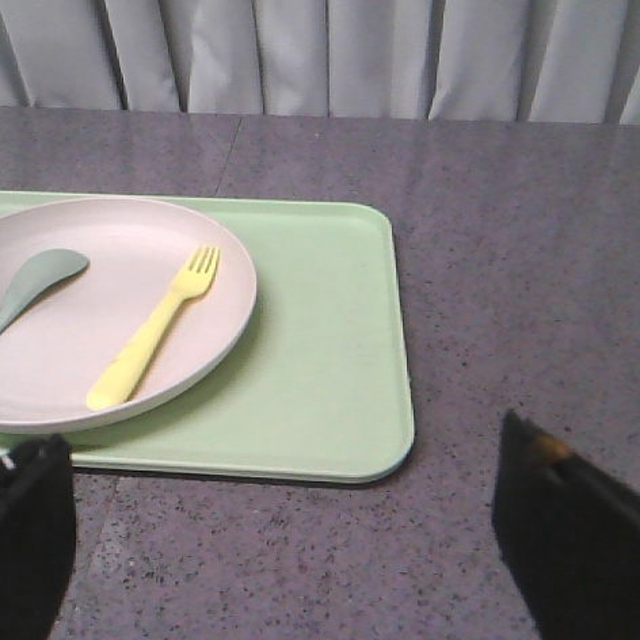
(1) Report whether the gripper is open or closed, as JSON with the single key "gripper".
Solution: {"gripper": "open"}
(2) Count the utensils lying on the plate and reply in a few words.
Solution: Two utensils.
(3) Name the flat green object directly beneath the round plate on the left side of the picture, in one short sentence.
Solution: It is a light green tray.
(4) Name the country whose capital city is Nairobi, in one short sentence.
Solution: Nairobi is the capital of Kenya.
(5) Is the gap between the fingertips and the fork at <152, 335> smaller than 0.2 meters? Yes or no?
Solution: No
